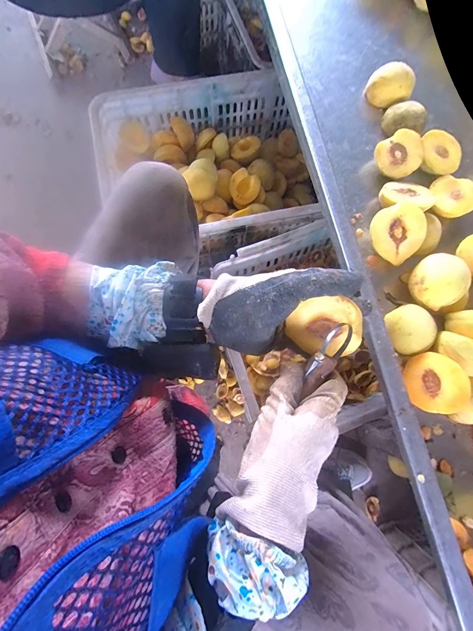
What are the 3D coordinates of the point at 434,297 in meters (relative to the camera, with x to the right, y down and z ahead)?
(0.249, -0.023, 0.365)

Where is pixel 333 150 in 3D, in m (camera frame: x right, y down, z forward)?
(0.153, -0.261, 0.460)

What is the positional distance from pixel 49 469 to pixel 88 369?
0.074m

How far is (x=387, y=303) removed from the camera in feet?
1.335

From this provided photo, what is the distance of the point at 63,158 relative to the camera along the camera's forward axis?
3.060ft

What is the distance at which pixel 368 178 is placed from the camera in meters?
0.454

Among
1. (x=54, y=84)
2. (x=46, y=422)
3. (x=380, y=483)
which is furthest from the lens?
(x=54, y=84)

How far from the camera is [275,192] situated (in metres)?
0.728

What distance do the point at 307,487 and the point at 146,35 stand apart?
1391mm

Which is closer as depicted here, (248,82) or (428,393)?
(428,393)

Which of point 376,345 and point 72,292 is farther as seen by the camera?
point 376,345

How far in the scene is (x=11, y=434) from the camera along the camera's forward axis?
16.2 centimetres

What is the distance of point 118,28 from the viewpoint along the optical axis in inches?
39.98

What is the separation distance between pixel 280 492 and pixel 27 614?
0.511 feet

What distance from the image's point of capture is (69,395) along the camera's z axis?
206 millimetres

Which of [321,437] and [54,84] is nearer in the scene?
[321,437]

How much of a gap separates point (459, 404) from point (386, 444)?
0.548 ft

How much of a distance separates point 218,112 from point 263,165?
0.603 ft

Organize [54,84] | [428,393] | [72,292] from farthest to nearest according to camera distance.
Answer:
[54,84] > [428,393] > [72,292]

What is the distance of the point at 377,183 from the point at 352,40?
0.958 ft

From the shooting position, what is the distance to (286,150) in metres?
0.789

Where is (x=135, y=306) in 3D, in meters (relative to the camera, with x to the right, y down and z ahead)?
(-0.091, -0.008, 0.262)

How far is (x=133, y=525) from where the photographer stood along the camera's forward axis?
152mm
